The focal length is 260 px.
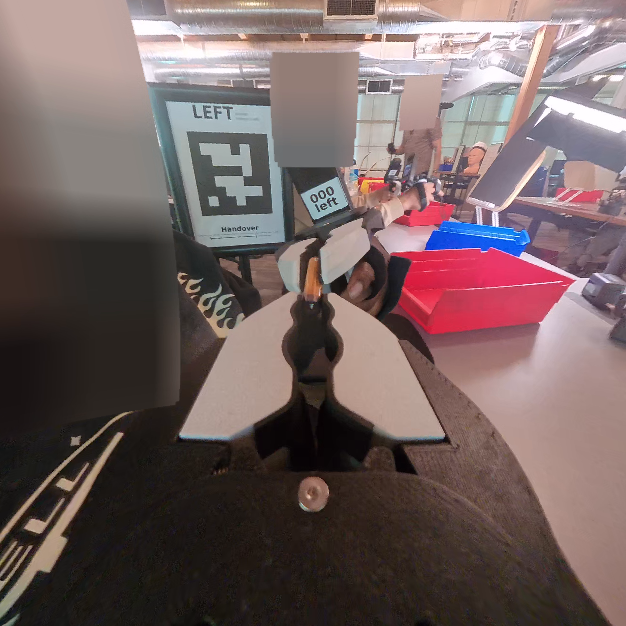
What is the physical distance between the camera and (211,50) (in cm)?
438.1

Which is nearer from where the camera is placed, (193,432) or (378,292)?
(193,432)

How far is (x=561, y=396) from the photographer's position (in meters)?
0.384

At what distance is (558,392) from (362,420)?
1.601ft

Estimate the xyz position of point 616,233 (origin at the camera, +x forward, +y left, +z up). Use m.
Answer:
(2.018, -2.329, 0.610)

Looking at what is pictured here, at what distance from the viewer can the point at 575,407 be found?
367 millimetres

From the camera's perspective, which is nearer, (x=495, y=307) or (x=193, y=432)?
(x=193, y=432)

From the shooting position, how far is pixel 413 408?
0.233 ft

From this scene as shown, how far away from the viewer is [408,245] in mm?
1081

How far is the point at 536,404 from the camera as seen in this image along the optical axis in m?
0.370

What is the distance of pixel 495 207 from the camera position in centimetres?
106.9

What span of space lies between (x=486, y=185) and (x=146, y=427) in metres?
1.511

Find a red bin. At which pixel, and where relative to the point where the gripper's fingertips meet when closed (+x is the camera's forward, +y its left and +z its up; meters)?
[474,298], offset (0.320, -0.286, 0.018)

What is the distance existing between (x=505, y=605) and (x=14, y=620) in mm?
232

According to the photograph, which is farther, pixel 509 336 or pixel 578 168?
pixel 578 168

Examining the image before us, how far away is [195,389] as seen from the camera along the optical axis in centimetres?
7.6

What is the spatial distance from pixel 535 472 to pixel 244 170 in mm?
661

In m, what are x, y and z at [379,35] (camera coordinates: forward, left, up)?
(4.652, -1.169, 4.917)
